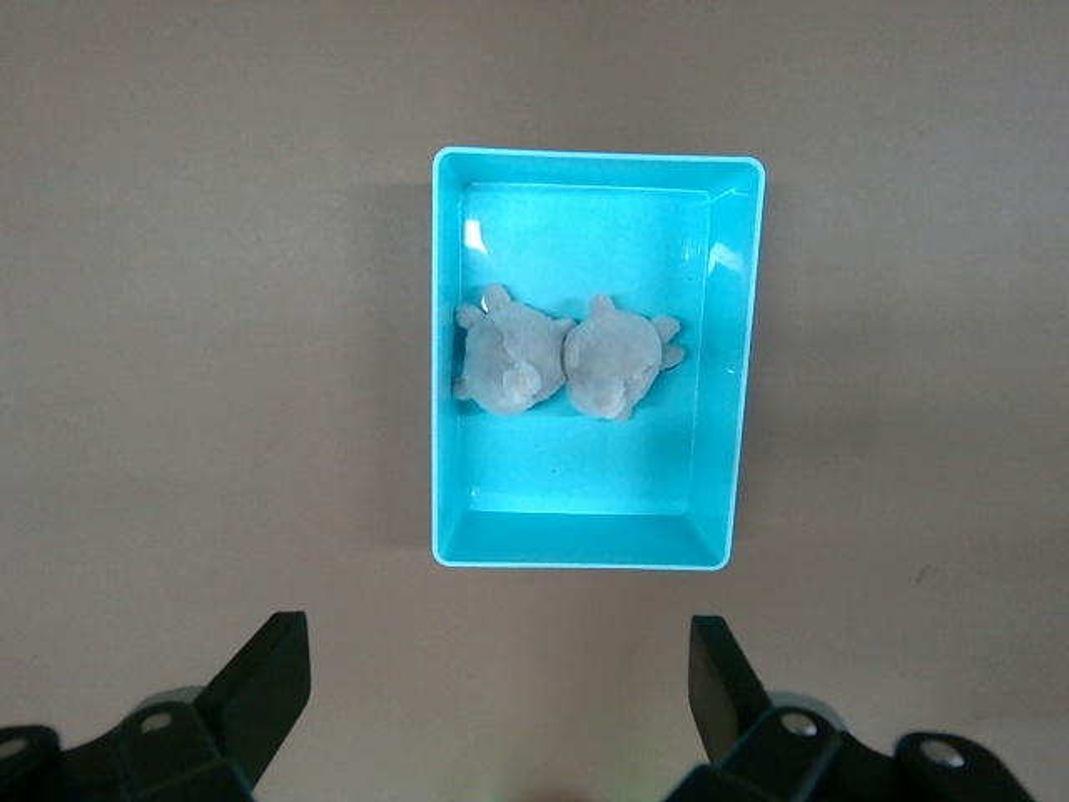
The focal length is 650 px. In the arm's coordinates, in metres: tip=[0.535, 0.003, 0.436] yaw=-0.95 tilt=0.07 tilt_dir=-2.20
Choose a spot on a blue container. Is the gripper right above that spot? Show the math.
Blue container: at (742, 351)
Where the gripper would land: (516, 414)
Offset right in the picture ≈ 0.177 m
Offset up in the picture ≈ 0.049 m
Picture right, in the arm's axes = (cos(yaw), sin(yaw)) = (cos(-0.95), sin(-0.95)) = (0.582, -0.813)
Picture up, in the arm's axes = (-sin(yaw), cos(yaw)) = (0.813, 0.582)
Move = offset right × picture right + offset up × picture up = 0.177 × (0.582, -0.813) + 0.049 × (0.813, 0.582) = (0.143, -0.115) m
Goal = tip + move = (0.535, 0.003) + (0.143, -0.115) = (0.678, -0.112) m
Distance to move = √(0.143² + (-0.115)²) = 0.184 m
Lined up (within 0.02 m)? 0.184 ≥ 0.02, so no
